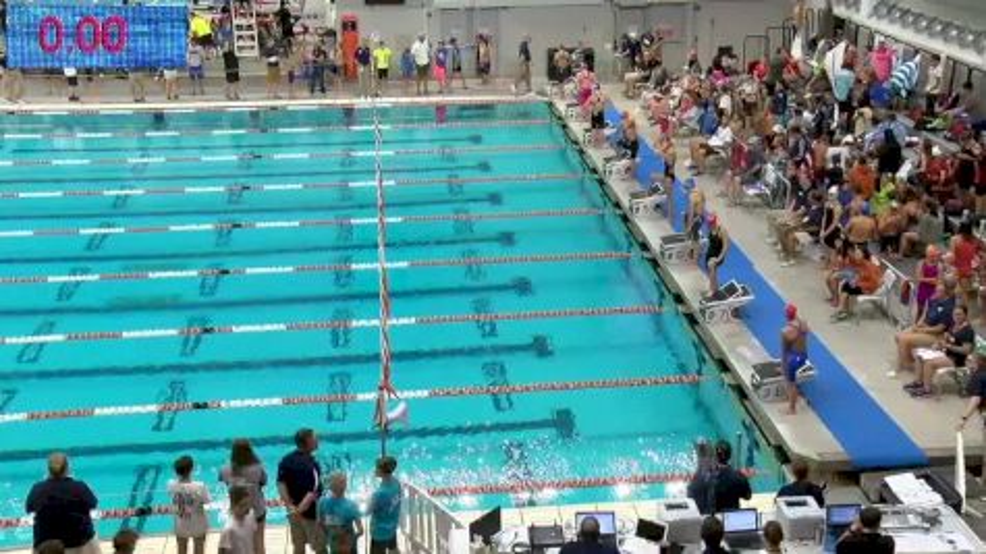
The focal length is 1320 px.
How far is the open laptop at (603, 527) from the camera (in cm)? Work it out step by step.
Endpoints: (576, 527), (617, 527)
True size ≈ 22.8 cm
Apparent size = 617 − 576 = 41 px
Depth = focal length × true size / apparent size = 1320 × 22.8 / 41 = 734.0 cm
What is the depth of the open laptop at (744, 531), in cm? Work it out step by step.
Endpoints: (722, 523), (762, 523)
True size ≈ 21.7 cm
Apparent size = 762 − 722 = 40 px
Depth = focal length × true size / apparent size = 1320 × 21.7 / 40 = 716.1 cm
